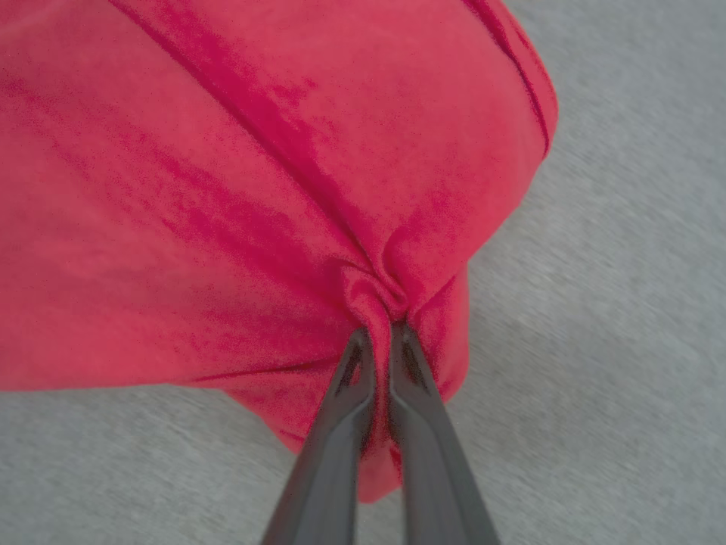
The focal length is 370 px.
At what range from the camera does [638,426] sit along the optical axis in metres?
0.138

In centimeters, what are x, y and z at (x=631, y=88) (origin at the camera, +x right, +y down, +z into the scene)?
(12.0, -8.2, 16.2)

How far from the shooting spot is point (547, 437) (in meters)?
0.136

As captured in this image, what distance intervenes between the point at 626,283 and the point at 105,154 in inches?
7.89

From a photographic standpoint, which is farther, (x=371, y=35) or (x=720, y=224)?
(x=720, y=224)

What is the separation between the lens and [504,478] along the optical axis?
13.5cm

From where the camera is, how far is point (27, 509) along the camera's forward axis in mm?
131

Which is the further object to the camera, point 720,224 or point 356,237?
point 720,224

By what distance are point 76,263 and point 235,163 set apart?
63mm

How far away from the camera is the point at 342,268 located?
0.122 m

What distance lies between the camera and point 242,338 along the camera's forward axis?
124 millimetres

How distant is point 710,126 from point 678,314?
9.2 cm

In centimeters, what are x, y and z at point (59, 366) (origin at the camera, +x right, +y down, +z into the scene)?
(-10.3, 3.2, 12.8)

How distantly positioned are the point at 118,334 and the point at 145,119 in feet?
0.245

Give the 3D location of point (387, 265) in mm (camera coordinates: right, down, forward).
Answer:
(8, -2, 120)

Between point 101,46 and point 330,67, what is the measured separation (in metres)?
0.085

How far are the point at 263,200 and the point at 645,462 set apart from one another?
170 millimetres

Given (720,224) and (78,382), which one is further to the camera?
(720,224)

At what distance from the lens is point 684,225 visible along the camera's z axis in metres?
0.152

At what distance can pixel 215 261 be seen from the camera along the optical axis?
0.126 meters

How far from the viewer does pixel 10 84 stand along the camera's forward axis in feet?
0.442
